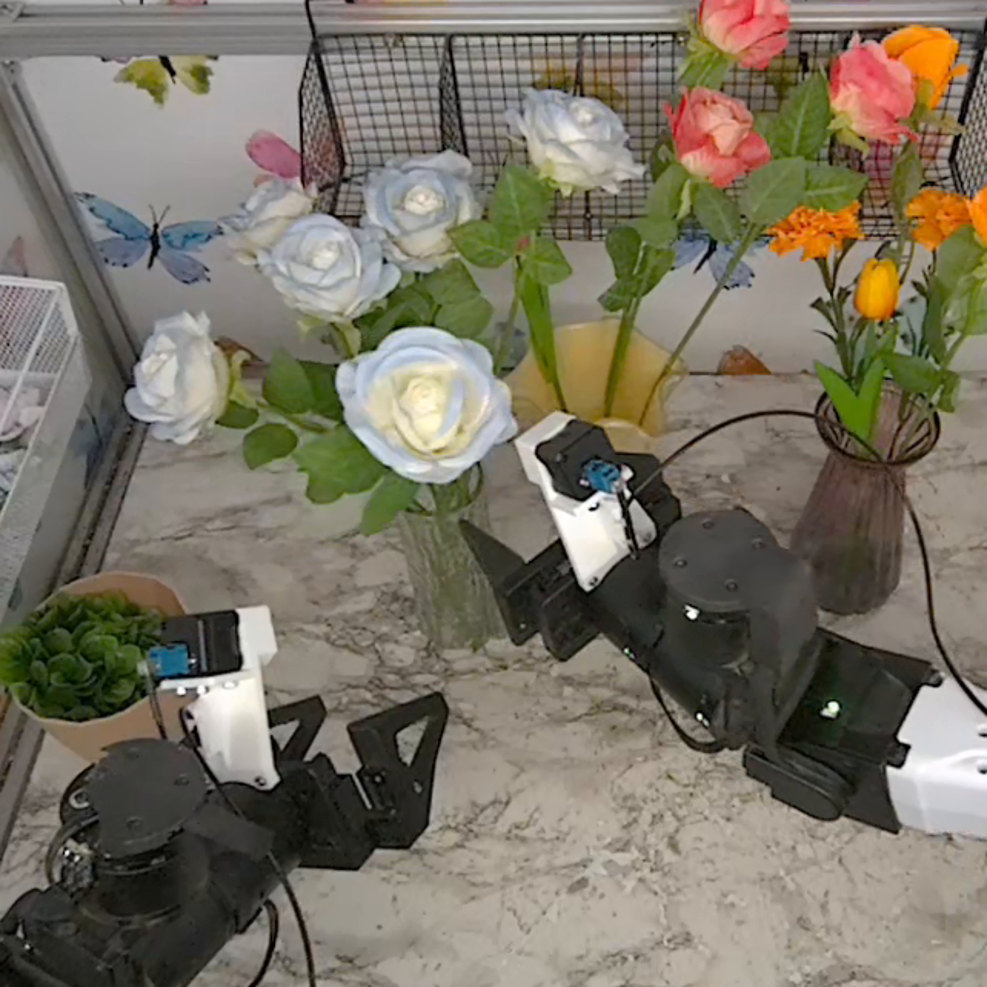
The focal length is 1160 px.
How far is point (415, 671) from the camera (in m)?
1.011
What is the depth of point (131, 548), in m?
1.093
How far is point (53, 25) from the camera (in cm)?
94.2
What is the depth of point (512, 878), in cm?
89.5
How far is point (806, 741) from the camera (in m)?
0.560
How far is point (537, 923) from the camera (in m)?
0.873
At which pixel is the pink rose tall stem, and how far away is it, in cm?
(743, 11), 81.0 cm
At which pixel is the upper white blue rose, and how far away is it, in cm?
(183, 385), 71.8 cm
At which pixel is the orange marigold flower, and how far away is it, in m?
(812, 234), 0.848 m
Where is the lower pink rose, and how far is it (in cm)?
(870, 85), 78.1 cm
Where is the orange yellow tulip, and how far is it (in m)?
(881, 289), 0.861 m
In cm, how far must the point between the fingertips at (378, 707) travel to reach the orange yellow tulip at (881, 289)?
47.0
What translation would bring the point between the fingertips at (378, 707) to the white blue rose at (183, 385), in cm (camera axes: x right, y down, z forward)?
-12.9, -19.2, 4.0
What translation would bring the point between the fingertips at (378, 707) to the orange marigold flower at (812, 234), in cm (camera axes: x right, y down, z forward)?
28.1, -31.3, 17.0
